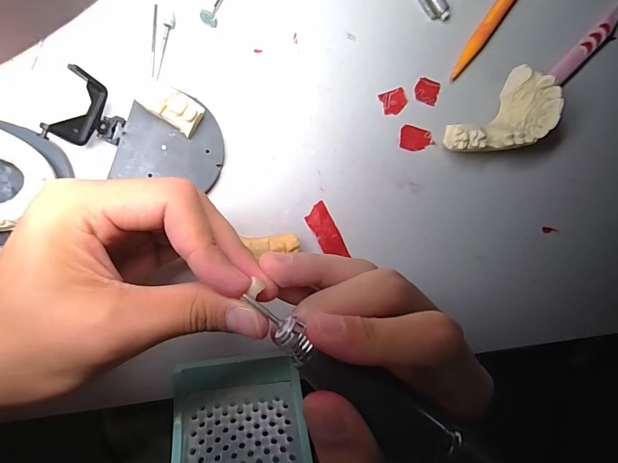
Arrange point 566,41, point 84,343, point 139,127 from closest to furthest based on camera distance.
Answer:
point 84,343 < point 139,127 < point 566,41

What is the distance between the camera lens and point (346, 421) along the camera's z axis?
12.7 cm

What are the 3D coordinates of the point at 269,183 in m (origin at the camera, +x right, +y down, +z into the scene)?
(-0.026, -0.031, 0.227)

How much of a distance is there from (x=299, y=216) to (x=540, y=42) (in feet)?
0.639

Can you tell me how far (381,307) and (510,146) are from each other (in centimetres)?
14.3

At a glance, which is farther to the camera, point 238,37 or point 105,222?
point 238,37

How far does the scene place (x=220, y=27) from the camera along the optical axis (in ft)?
0.712

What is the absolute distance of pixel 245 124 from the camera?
0.224m

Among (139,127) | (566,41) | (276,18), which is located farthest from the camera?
(566,41)

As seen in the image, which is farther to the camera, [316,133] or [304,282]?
[316,133]

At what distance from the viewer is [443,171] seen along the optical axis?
0.244 metres

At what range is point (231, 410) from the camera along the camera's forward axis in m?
0.206

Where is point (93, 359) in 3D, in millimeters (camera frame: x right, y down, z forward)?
(-77, 45, 119)

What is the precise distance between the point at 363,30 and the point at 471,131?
9.3cm

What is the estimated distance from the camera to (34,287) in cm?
11.8

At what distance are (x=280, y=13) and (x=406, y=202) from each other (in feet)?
0.474

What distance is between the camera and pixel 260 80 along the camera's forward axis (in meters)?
0.224

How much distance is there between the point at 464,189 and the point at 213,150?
16.6 centimetres

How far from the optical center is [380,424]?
0.136 metres

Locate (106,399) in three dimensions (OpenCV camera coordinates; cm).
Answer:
(-12.7, 10.5, 21.0)

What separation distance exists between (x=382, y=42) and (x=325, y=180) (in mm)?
96

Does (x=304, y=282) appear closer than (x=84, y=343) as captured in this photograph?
No

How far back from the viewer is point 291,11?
22.4cm
